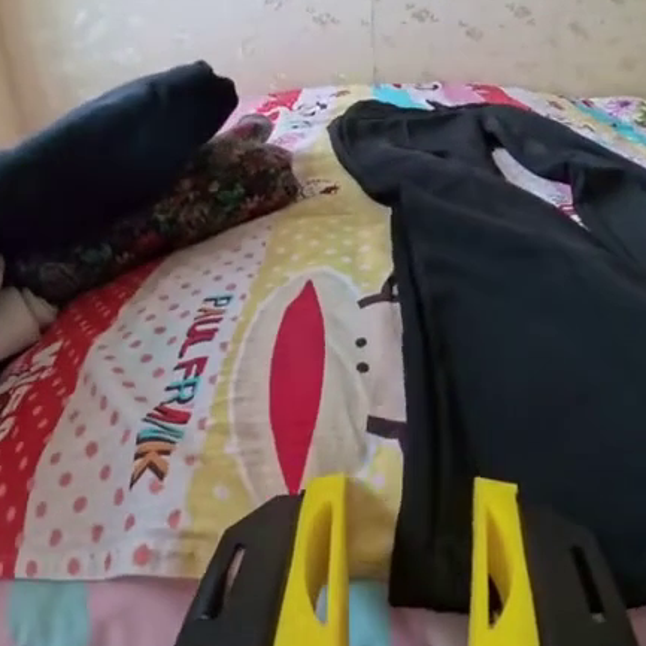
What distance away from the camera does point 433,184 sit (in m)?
0.488

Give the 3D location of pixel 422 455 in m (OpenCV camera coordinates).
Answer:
(0.046, 0.060, 0.185)

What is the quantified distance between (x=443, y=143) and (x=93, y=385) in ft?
2.037

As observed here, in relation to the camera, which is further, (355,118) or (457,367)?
(355,118)

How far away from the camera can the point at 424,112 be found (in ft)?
2.782

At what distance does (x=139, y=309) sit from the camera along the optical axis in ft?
1.182

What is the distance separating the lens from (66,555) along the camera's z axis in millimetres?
180

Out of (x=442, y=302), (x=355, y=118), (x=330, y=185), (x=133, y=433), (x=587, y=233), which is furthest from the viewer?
(x=355, y=118)

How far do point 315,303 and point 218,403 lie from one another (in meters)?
0.110

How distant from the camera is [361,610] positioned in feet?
0.479

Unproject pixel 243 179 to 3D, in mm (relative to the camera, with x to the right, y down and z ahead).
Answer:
(-89, -161, 477)

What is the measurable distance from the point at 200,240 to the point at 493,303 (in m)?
0.325

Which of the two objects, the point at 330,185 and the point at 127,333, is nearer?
the point at 127,333

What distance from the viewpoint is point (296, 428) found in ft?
0.705

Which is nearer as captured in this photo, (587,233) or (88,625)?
(88,625)

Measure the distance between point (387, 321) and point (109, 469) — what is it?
0.191 metres

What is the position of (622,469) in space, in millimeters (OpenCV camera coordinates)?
(150, 63, 169)

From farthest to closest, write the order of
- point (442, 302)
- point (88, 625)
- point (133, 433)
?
point (442, 302) → point (133, 433) → point (88, 625)

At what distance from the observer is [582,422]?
0.195 m

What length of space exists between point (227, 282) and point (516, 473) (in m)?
0.274

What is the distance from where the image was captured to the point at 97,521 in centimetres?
18.7

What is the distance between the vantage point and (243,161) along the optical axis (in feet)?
1.576

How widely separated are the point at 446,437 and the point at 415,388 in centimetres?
3.4
